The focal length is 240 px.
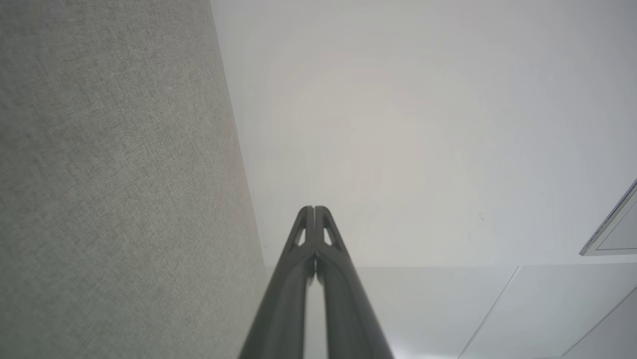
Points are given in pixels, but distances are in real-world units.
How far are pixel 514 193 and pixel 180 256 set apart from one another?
2.231 feet

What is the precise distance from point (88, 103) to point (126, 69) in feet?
0.13

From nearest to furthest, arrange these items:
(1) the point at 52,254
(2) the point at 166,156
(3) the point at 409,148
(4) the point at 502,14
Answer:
(1) the point at 52,254, (2) the point at 166,156, (4) the point at 502,14, (3) the point at 409,148

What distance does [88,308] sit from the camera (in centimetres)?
13.7

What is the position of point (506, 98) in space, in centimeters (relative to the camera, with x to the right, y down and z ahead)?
(36.0, -14.3, 45.5)

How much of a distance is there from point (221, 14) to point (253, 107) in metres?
0.19

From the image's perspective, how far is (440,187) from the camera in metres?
0.58

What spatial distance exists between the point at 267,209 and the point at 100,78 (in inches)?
22.94

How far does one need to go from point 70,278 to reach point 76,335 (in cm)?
3.4

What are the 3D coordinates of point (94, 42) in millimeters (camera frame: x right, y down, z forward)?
(-134, -80, 140)

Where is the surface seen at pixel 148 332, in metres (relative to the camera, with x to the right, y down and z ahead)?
(-0.129, 0.121, 0.181)

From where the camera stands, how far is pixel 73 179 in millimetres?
130

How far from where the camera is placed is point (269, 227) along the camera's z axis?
29.05 inches

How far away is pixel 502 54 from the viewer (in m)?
0.42

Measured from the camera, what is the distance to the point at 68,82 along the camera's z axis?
0.13m

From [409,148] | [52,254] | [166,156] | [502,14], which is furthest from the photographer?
[409,148]

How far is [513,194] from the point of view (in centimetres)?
56.5

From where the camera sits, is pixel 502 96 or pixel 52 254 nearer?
pixel 52 254

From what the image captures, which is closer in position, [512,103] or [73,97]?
[73,97]

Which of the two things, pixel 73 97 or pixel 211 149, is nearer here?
pixel 73 97

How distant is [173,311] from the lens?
0.21 meters

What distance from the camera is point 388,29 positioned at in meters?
0.45

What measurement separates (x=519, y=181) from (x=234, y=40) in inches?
27.30
